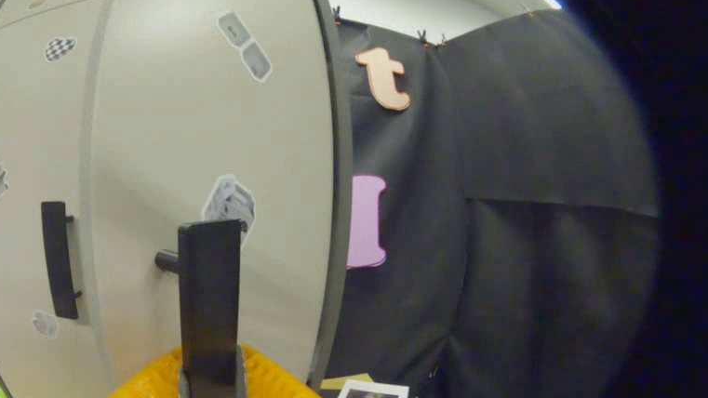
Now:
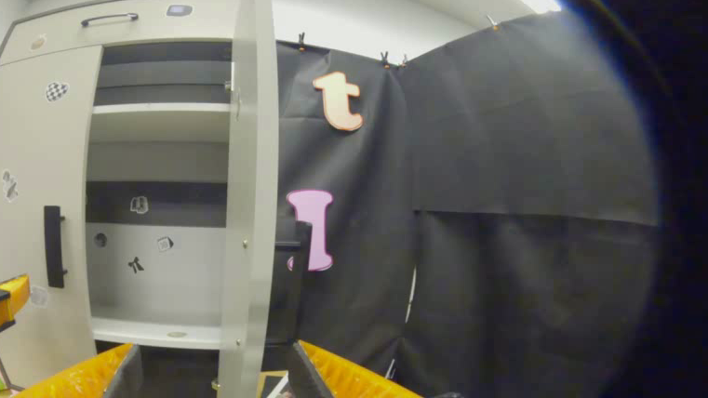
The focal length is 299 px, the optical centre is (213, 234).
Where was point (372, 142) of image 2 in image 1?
[420, 124]
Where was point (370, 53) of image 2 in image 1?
[408, 31]
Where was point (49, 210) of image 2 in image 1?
[49, 208]
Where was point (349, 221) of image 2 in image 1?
[400, 210]
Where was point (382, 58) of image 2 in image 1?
[420, 36]
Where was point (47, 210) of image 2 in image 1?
[46, 208]
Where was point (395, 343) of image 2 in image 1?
[443, 342]
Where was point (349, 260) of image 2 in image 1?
[401, 254]
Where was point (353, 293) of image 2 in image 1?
[403, 289]
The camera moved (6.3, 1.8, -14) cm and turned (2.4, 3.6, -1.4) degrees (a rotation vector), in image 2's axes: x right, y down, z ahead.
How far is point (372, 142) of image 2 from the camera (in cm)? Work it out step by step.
In image 1: (420, 124)
Lens distortion: too large to triangulate
Depth ≈ 97.5 cm
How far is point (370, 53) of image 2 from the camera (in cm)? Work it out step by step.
In image 1: (408, 31)
Lens distortion: too large to triangulate
Depth ≈ 95.8 cm
